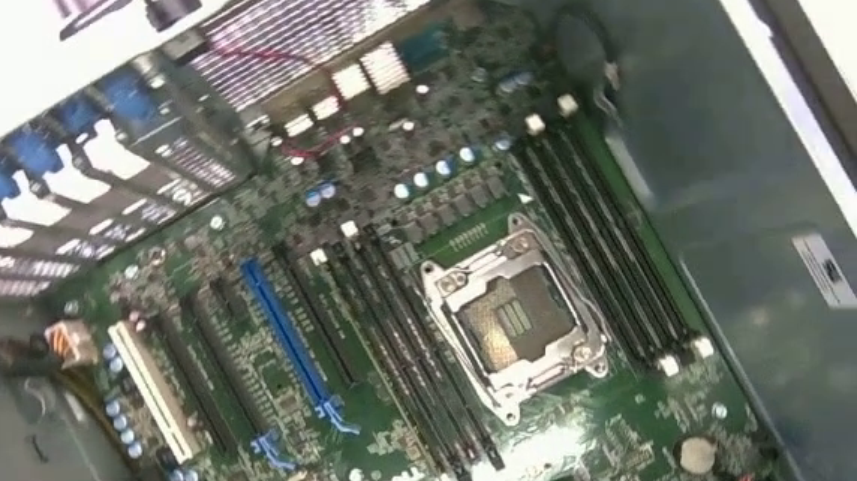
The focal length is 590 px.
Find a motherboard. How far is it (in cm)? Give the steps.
Position in the image: (435, 310)
Edge pixels: (162, 473), (643, 215)
Size in pixels = sqrt((643 - 162)**2 + (473 - 215)**2) = 546 px
Physical size ~ 31.0 cm
Depth = focal length * physical size / size in pixels = 590 * 31.0 / 546 = 33.5 cm
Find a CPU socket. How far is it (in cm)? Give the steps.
Position in the image: (519, 322)
Edge pixels: (481, 252), (553, 383)
Size in pixels = sqrt((553 - 481)**2 + (383 - 252)**2) = 149 px
Physical size ~ 8.3 cm
Depth = focal length * physical size / size in pixels = 590 * 8.3 / 149 = 32.9 cm
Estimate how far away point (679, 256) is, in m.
0.317
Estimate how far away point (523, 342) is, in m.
0.326
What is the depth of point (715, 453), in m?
0.321
